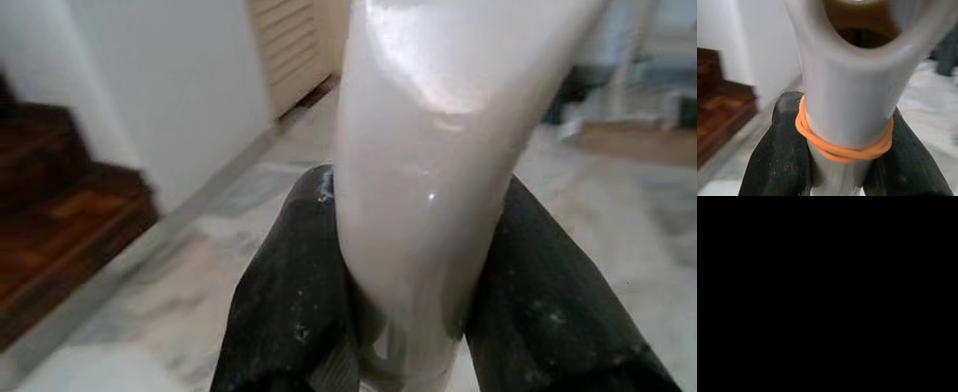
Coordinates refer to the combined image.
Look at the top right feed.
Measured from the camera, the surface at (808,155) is 0.064 m away.
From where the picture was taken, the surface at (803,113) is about 0.062 m away.
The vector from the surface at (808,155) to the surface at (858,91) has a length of 0.024 m.
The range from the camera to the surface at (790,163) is 0.058 m.
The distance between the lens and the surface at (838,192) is 0.076 m.
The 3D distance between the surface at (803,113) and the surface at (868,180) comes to 0.030 m.
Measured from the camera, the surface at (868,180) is 0.072 m away.
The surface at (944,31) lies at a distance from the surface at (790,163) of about 0.050 m.
